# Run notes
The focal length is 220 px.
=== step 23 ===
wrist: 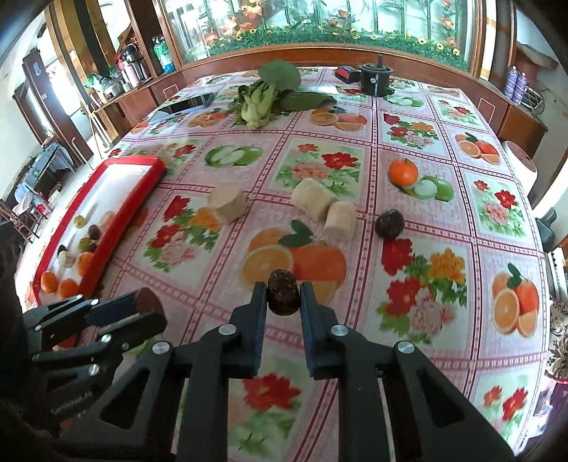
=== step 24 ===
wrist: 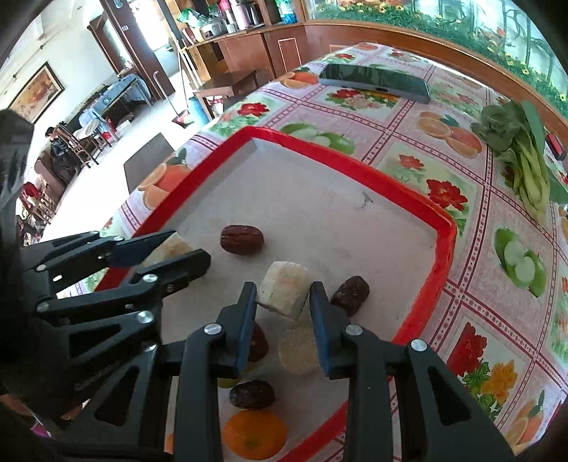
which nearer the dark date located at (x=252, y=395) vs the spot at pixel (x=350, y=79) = dark date located at (x=252, y=395)
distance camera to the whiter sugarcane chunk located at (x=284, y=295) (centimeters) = 10.8
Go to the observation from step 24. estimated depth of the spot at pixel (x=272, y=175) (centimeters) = 18.8
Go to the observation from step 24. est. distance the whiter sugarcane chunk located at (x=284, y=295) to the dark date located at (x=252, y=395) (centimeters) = 6.3
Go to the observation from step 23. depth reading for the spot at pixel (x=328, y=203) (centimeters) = 18.2
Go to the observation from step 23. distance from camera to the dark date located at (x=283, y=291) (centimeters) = 11.5
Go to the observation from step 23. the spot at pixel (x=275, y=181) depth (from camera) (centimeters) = 23.5
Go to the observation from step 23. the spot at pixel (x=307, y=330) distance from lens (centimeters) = 8.2
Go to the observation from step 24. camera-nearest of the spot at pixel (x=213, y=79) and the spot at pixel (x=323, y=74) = spot at pixel (x=323, y=74)
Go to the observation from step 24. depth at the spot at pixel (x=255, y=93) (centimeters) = 26.7
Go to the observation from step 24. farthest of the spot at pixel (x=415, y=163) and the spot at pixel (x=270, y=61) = spot at pixel (x=270, y=61)
